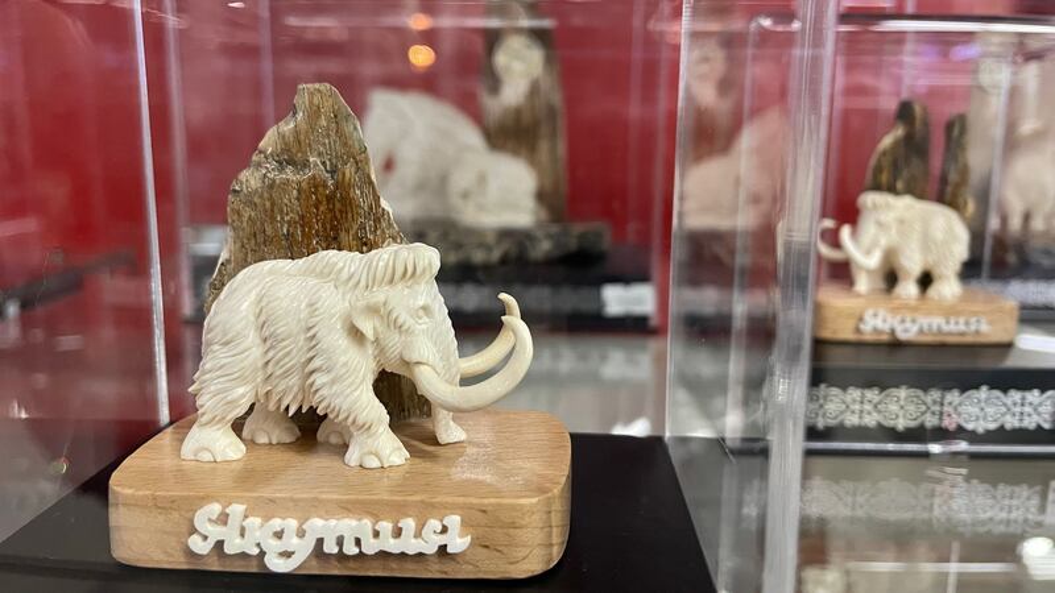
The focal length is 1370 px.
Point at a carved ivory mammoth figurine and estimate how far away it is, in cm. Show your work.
Pixel: (339, 355)
Edge pixels: (194, 376), (526, 331)
Span in the image = √((526 - 194)² + (376 - 331)²) = 335 px
Actual span ≈ 7.2 cm
Depth = focal length · actual span / span in the image = 1370 · 7.2 / 335 = 29.4 cm
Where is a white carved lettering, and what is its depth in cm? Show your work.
Pixel: (314, 529)
Edge pixels: (190, 536), (470, 539)
Span in the image = √((470 - 190)² + (539 - 536)²) = 280 px
Actual span ≈ 5.7 cm
Depth = focal length · actual span / span in the image = 1370 · 5.7 / 280 = 27.9 cm
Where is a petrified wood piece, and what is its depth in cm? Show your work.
Pixel: (311, 206)
Edge pixels: (298, 87), (393, 417)
Span in the image = √((393 - 298)² + (417 - 87)²) = 343 px
Actual span ≈ 7.8 cm
Depth = focal length · actual span / span in the image = 1370 · 7.8 / 343 = 31.2 cm
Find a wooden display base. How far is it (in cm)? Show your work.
Pixel: (323, 489)
Edge pixels: (110, 505), (569, 493)
Span in the image = √((569 - 110)² + (505 - 493)²) = 459 px
Actual span ≈ 9.6 cm
Depth = focal length · actual span / span in the image = 1370 · 9.6 / 459 = 28.7 cm
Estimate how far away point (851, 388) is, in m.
0.426
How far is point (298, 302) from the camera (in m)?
0.293
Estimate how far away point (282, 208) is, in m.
0.312
